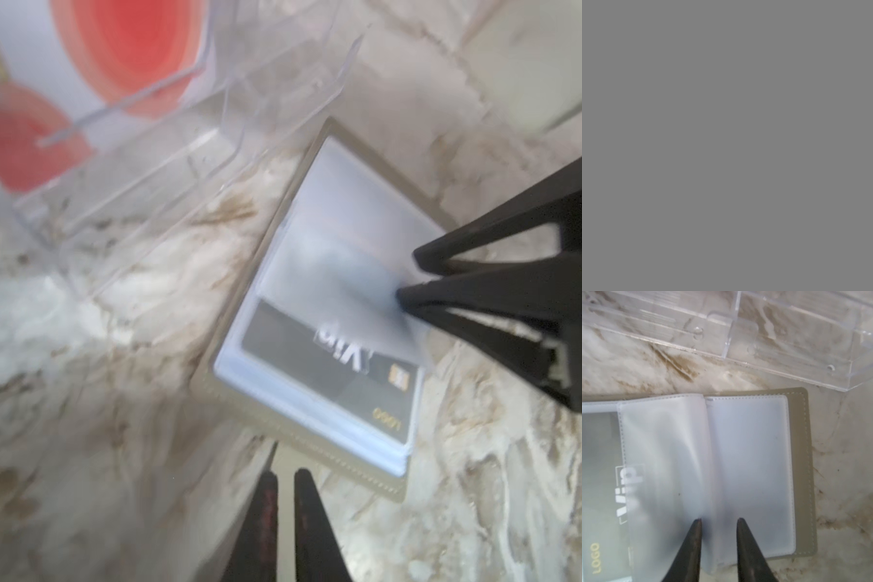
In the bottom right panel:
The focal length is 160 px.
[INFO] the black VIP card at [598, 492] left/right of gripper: left
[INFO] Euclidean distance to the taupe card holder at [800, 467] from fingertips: 7 cm
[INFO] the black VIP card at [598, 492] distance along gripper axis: 1 cm
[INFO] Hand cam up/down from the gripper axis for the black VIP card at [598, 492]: up
